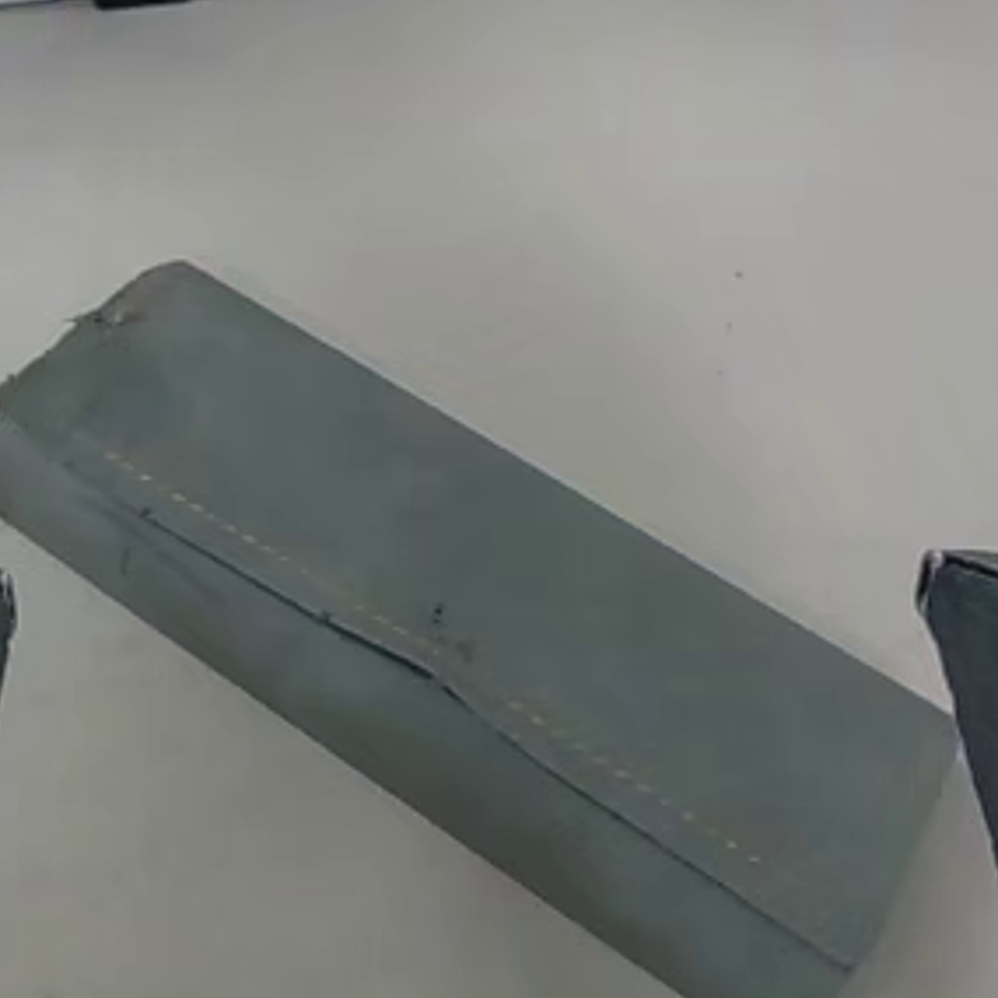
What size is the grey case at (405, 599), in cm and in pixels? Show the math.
True size ≈ 15.9 cm
Opposite edges: (30, 365), (891, 903)
Size in pixels = √((891 - 30)² + (903 - 365)²) = 1015 px
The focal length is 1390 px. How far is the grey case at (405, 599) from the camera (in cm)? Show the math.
Distance = focal length × true size / size in pixels = 1390 × 15.9 / 1015 = 21.8 cm
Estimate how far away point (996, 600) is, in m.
0.09
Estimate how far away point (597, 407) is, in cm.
25.9
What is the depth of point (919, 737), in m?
0.21
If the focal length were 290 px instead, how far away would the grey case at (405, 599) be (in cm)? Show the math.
Distance = focal length × true size / size in pixels = 290 × 15.9 / 1015 = 4.5 cm
